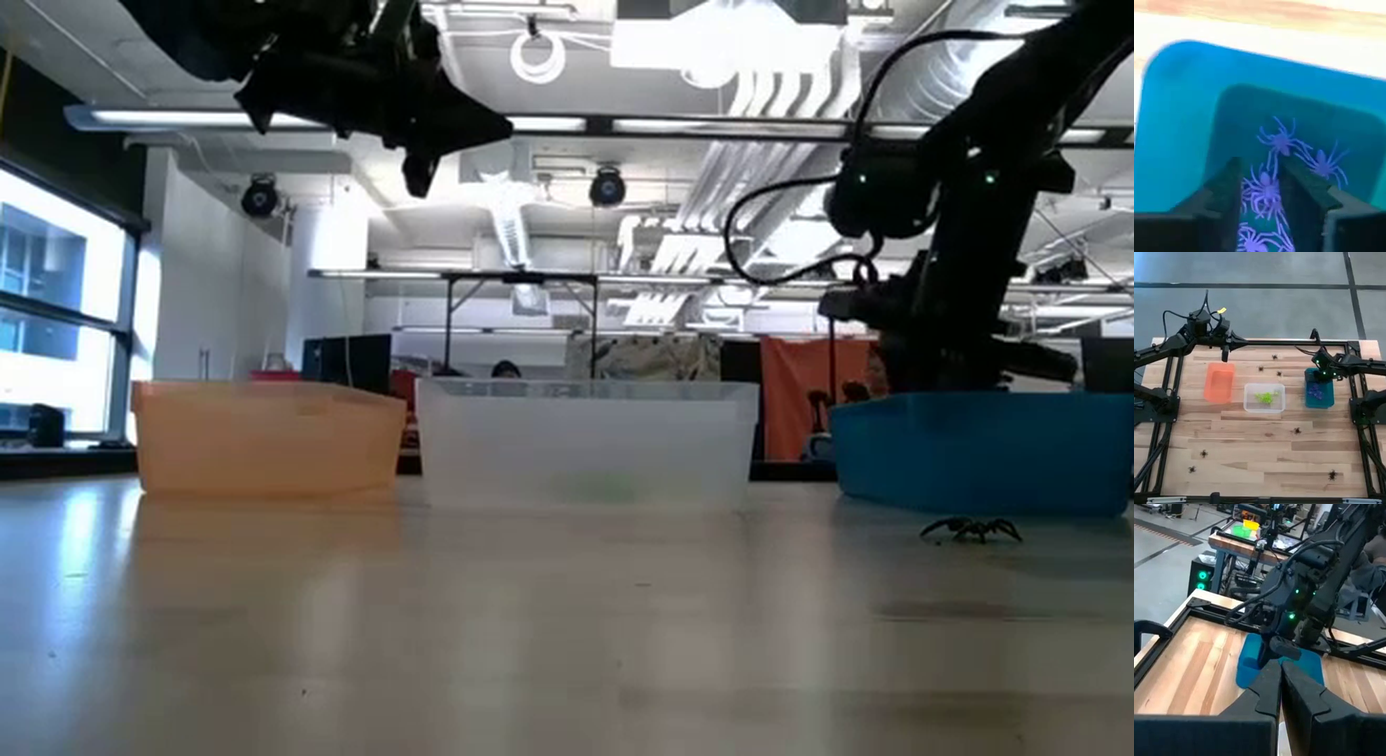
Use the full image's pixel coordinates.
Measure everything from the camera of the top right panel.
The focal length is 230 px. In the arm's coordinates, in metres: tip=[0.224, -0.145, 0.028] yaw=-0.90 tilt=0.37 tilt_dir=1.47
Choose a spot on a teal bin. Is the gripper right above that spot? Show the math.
Teal bin: at (1181, 105)
Spot straight below the gripper: (1273, 150)
Error right in the picture ~ -0.064 m
Error up in the picture ~ 0.028 m
Picture right, in the arm's axes = (cos(yaw), sin(yaw)) = (cos(-0.90), sin(-0.90)) = (0.622, -0.783)
Picture up, in the arm's axes = (-sin(yaw), cos(yaw)) = (0.783, 0.622)
Move = error right * picture right + error up * picture up = -0.064 * (0.622, -0.783) + 0.028 * (0.783, 0.622) = (-0.018, 0.068) m
New position = tip + move = (0.224, -0.145) + (-0.018, 0.068) = (0.206, -0.077) m
Distance to move = sqrt((-0.018)**2 + 0.068**2) = 0.070 m
Lined up (within 0.02 m)? 0.070 >= 0.02, so no
